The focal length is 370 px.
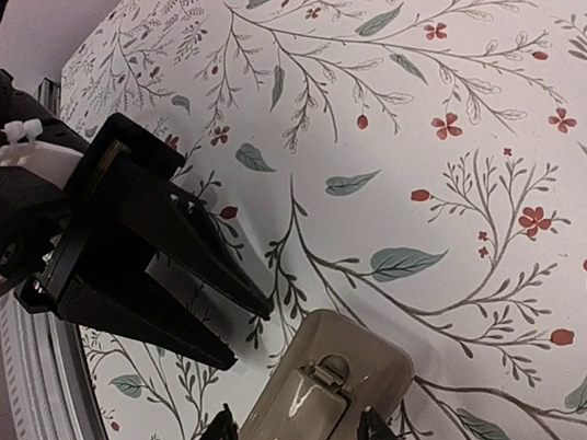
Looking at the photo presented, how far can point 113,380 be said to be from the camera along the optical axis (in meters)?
0.206

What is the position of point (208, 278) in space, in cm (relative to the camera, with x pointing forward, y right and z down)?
(14.6, -3.4, 2.3)

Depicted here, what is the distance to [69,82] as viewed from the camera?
406mm

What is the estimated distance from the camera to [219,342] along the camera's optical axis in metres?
0.166

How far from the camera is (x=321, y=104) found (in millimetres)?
194

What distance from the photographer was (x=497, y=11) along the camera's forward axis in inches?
6.33

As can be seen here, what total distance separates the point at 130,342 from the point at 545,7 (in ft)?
1.016

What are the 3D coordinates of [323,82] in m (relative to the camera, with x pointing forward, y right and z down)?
(0.198, 0.017, -0.077)

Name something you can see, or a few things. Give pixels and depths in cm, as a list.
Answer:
- remote (317, 413): 11.8 cm

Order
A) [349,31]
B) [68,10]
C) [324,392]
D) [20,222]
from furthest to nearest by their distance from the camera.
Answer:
[68,10] > [349,31] > [324,392] > [20,222]

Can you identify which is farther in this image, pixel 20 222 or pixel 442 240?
pixel 442 240

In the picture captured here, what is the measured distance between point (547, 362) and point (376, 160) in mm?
114

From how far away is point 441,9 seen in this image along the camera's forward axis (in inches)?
6.99

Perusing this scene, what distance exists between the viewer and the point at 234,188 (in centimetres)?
20.3

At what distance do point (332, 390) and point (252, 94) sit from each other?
0.575 ft

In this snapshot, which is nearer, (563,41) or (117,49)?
(563,41)

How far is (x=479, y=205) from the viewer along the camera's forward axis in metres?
0.140

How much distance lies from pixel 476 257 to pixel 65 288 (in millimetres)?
169
